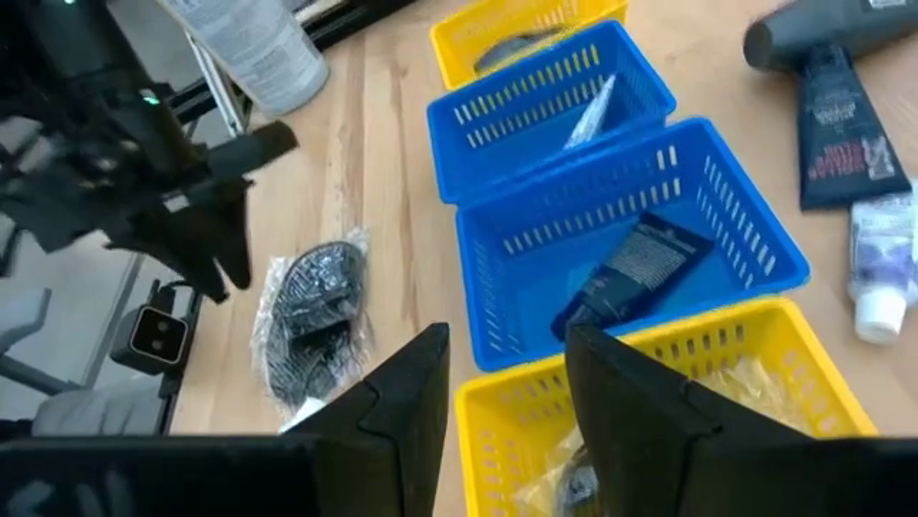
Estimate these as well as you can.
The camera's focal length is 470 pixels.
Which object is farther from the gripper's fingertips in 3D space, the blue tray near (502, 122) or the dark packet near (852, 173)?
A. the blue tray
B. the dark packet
A
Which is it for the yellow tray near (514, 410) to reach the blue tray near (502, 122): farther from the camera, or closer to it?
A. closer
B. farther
B
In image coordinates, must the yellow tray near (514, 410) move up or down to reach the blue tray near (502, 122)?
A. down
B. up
B
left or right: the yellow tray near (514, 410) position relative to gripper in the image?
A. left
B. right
B
